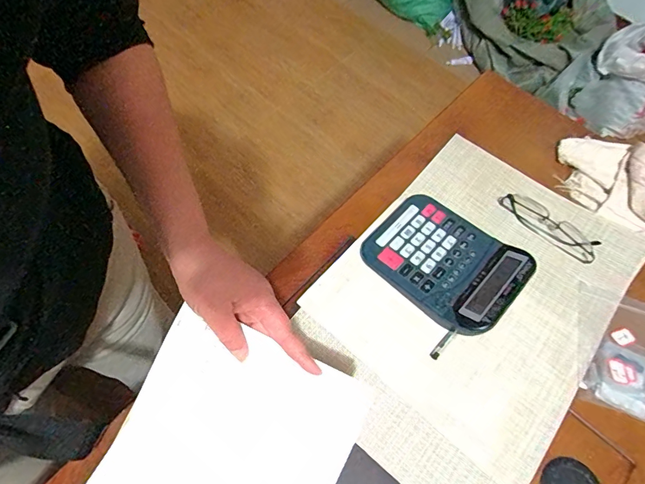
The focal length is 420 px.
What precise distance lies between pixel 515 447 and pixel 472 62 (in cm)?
160.2

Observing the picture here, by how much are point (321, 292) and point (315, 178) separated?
3.293 feet

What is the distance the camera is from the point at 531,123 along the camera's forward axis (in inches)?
26.35

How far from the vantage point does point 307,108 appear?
1.604 m

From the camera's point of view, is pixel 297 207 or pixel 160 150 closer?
pixel 160 150

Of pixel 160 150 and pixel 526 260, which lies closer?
pixel 160 150

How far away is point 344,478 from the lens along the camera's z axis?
43.0 centimetres

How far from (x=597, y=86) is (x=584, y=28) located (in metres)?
0.221

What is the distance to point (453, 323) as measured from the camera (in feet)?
1.583

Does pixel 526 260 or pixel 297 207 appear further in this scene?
pixel 297 207

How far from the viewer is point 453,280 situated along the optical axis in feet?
1.667

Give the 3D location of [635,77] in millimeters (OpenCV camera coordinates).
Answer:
(1025, -542, 1434)

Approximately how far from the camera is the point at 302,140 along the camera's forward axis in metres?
1.551

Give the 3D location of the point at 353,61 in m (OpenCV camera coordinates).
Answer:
(0.126, -0.753, 1.752)

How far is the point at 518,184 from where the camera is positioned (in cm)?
60.9

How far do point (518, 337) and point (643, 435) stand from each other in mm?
150

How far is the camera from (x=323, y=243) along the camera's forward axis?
54.7 cm

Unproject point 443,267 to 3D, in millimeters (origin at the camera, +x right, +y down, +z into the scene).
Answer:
(147, 31, 520)

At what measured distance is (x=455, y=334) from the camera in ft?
1.626

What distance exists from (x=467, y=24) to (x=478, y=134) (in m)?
1.275

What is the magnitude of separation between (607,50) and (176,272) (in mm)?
1691

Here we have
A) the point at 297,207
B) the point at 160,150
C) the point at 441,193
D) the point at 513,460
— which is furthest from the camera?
the point at 297,207

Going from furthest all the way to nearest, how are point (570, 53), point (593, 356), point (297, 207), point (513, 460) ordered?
point (570, 53)
point (297, 207)
point (593, 356)
point (513, 460)
